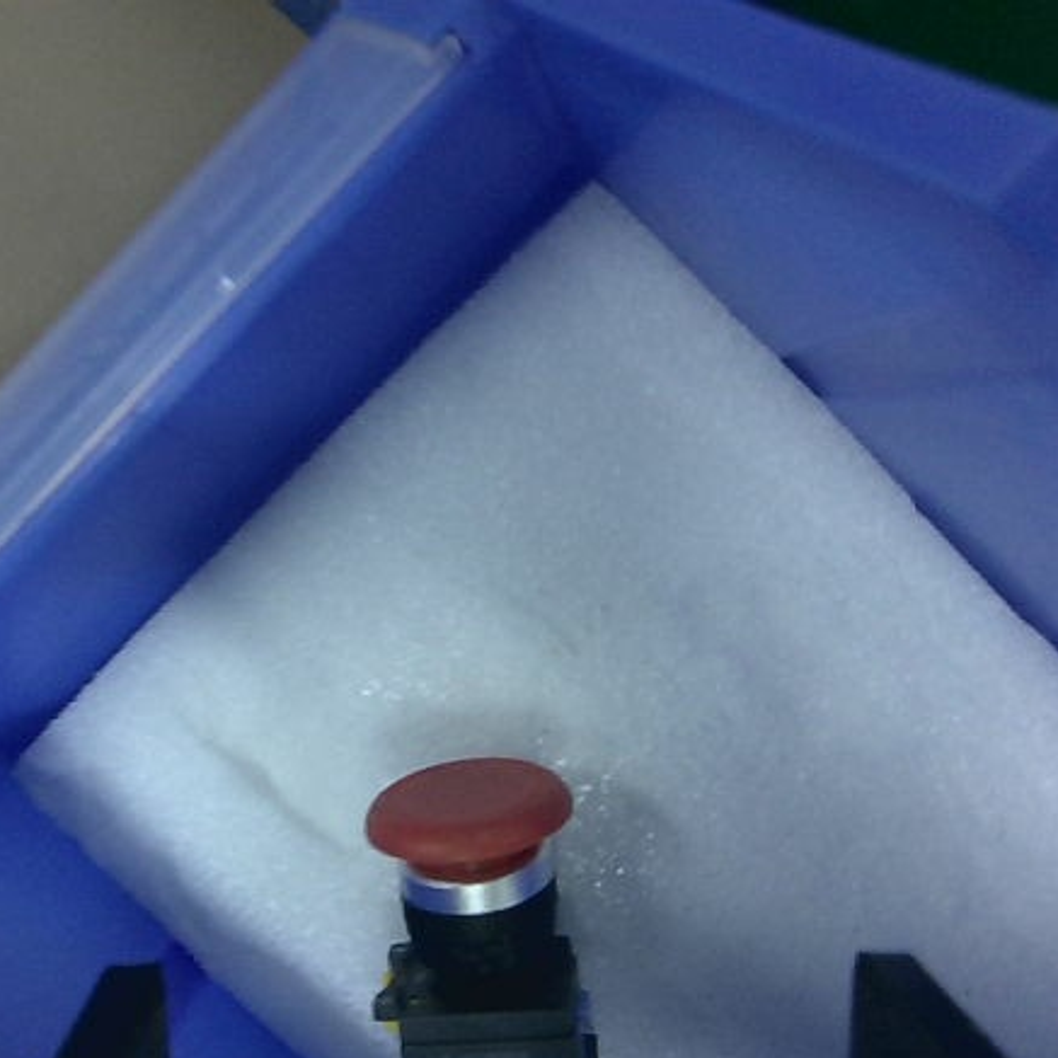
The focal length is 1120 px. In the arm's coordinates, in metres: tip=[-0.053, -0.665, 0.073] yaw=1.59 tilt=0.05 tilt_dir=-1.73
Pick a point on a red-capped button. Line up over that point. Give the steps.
Red-capped button: at (468, 821)
Spot straight below the gripper: (497, 932)
Gap right in the picture ≈ -0.005 m
Gap up in the picture ≈ 0.018 m
Picture right, in the arm's axes = (cos(yaw), sin(yaw)) = (cos(1.59), sin(1.59)) = (-0.019, 1.000)
Picture up, in the arm's axes = (-sin(yaw), cos(yaw)) = (-1.000, -0.019)
Move = gap right × picture right + gap up × picture up = -0.005 × (-0.019, 1.000) + 0.018 × (-1.000, -0.019) = (-0.018, -0.005) m
Goal = tip + move = (-0.053, -0.665) + (-0.018, -0.005) = (-0.071, -0.670) m
Length of the move = √((-0.018)² + (-0.005)²) = 0.019 m
Already lined up (within 0.02 m)? 0.019 < 0.02, so yes
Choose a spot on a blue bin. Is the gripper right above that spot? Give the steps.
Blue bin: at (926, 236)
Spot straight below the gripper: (497, 932)
Gap right in the picture ≈ 0.042 m
Gap up in the picture ≈ 0.095 m
Picture right, in the arm's axes = (cos(yaw), sin(yaw)) = (cos(1.59), sin(1.59)) = (-0.019, 1.000)
Picture up, in the arm's axes = (-sin(yaw), cos(yaw)) = (-1.000, -0.019)
Move = gap right × picture right + gap up × picture up = 0.042 × (-0.019, 1.000) + 0.095 × (-1.000, -0.019) = (-0.096, 0.040) m
Goal = tip + move = (-0.053, -0.665) + (-0.096, 0.040) = (-0.149, -0.625) m
Length of the move = √((-0.096)² + 0.040²) = 0.104 m
Lined up (within 0.02 m)? 0.104 ≥ 0.02, so no
